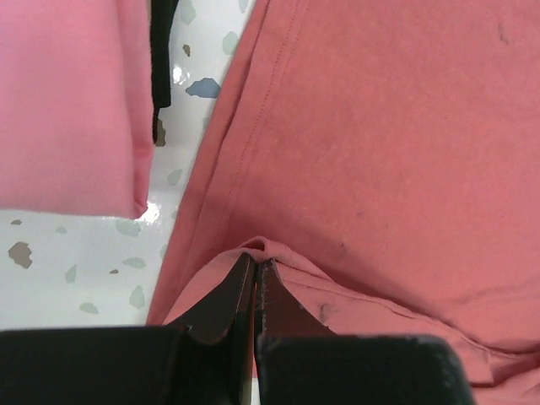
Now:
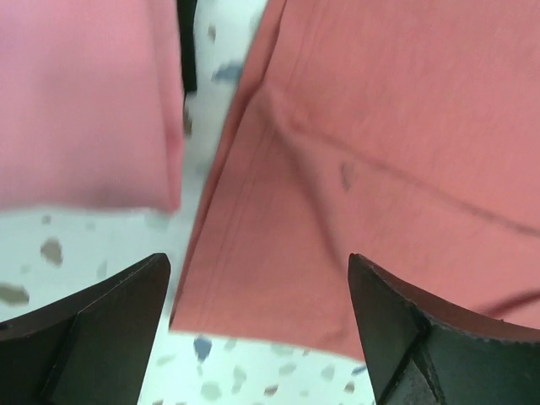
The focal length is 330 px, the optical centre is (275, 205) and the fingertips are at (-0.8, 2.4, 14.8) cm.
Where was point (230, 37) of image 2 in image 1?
[206, 55]
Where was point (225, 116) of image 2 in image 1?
[201, 136]
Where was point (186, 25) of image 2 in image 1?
[162, 41]
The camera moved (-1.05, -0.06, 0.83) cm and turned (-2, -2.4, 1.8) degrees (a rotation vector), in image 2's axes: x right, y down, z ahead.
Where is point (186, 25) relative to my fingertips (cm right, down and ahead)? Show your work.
Match in image 1: (162, 41)
Lens distortion: small
Corrected for the turn = (162, 41) rotated by (2, 2.4, -1.8) degrees = (170, 32)
Disparity in x = 170 − 186 = -16 px
Pixels from centre = 170 − 275 = -105 px
Depth = (focal length × move right − pixels from centre × move ahead) / disparity = (330 × (-1.05) − (-105) × 0.83) / (-16) = (-346.5 − (-87.15)) / (-16) = -259.35 / (-16) = 16.2 cm
Right of the camera = (x − centre x) × depth / focal length = (186 − 275) × 16.2 / 330 = -4.4 cm
Down from the camera = (y − centre y) × depth / focal length = (25 − 205) × 16.2 / 330 = -8.8 cm
Offset = (right, down, depth) − fingertips = (-4.4, -8.8, 16.2) − (-0.8, 2.4, 14.8) = (-3.6, -11.2, 1.4) cm
Between the fingers? no
